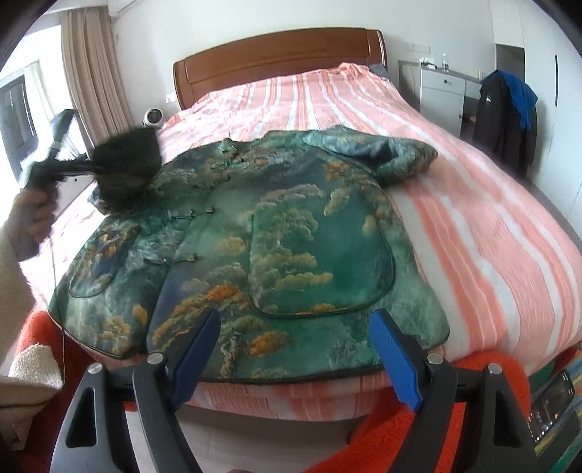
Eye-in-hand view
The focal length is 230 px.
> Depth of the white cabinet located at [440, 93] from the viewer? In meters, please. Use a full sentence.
Seen from the camera, the white cabinet located at [440, 93] lies at a depth of 1.266 m.
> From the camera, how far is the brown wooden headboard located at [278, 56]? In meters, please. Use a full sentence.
The depth of the brown wooden headboard located at [278, 56] is 1.519 m.
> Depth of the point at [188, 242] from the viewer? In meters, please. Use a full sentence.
The camera is separated from the point at [188, 242] by 0.261 m.
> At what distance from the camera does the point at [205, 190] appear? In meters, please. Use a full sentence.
From the look of it, the point at [205, 190] is 0.365 m from the camera.
